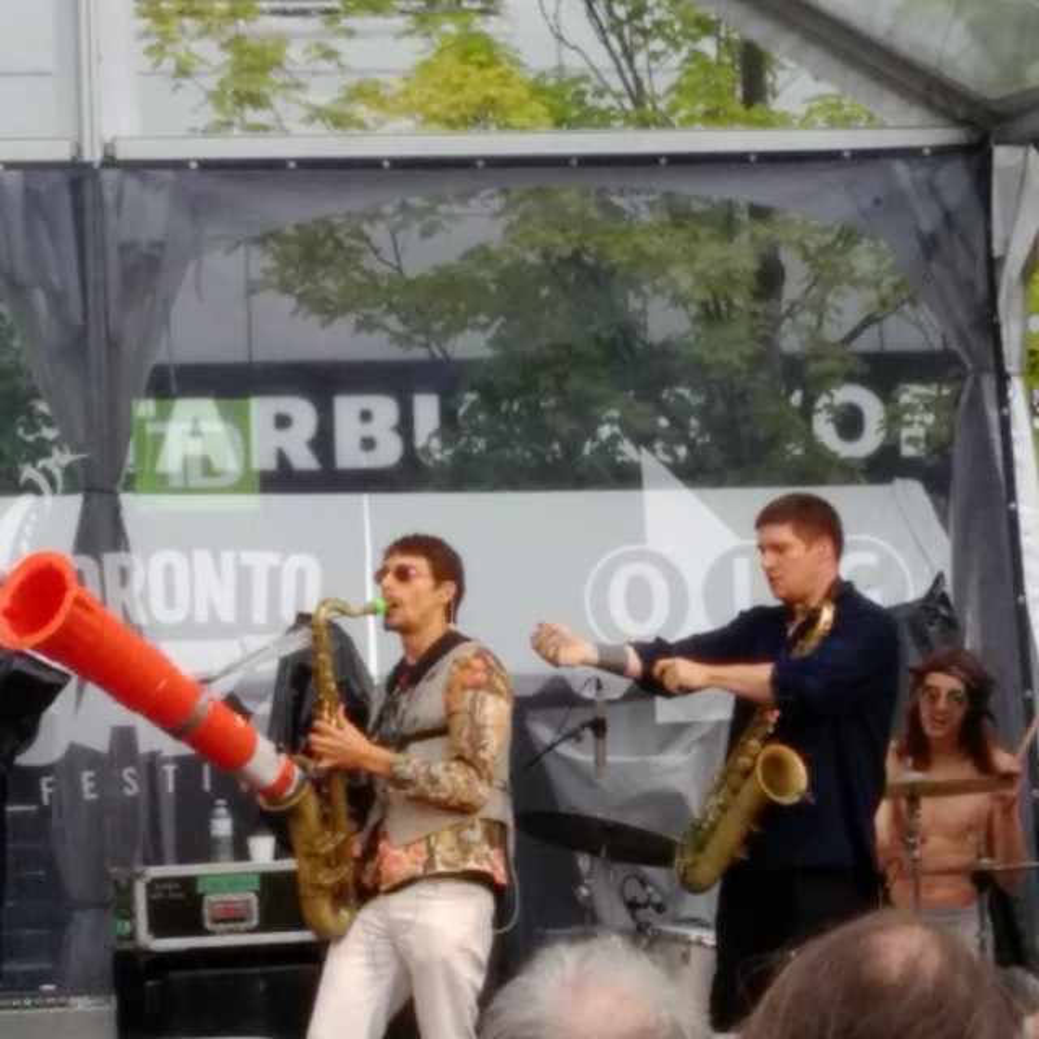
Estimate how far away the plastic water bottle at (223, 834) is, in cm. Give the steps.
Edge pixels: (220, 798), (222, 862)
True size ≈ 16.2 cm
Size in the image = √((222 - 220)² + (862 - 798)²) = 64 px
Focal length ≈ 4330 px
Depth = focal length · true size / size in the image = 4330 · 16.2 / 64 = 1096.0 cm
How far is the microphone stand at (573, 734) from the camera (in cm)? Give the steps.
Edge pixels: (521, 765), (606, 749)
True size ≈ 22.4 cm
Size in the image = √((606 - 521)² + (765 - 749)²) = 86 px
Depth = focal length · true size / size in the image = 4330 · 22.4 / 86 = 1127.8 cm
